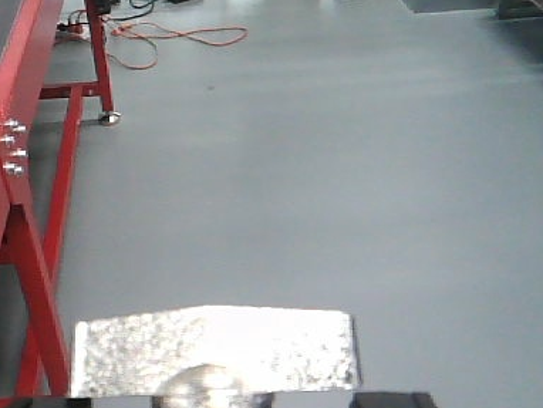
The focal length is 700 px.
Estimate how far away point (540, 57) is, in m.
2.744
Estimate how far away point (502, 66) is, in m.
2.706
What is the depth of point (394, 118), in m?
2.447
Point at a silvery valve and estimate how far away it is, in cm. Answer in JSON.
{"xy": [212, 363], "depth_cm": 10.5}
